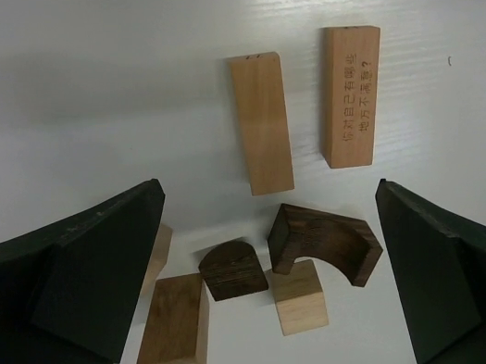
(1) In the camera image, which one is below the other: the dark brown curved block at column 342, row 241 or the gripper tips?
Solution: The dark brown curved block at column 342, row 241
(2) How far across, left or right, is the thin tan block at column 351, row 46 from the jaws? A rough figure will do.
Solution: 40 mm to the right
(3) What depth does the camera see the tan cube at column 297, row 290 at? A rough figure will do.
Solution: About 221 mm
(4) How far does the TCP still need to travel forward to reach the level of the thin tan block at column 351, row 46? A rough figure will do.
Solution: About 67 mm
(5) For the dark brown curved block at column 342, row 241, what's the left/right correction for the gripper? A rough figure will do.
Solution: 43 mm to the right
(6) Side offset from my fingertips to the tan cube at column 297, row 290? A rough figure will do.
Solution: 15 mm to the right
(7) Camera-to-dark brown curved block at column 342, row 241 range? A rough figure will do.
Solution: About 224 mm
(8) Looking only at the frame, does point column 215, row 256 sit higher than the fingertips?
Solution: No
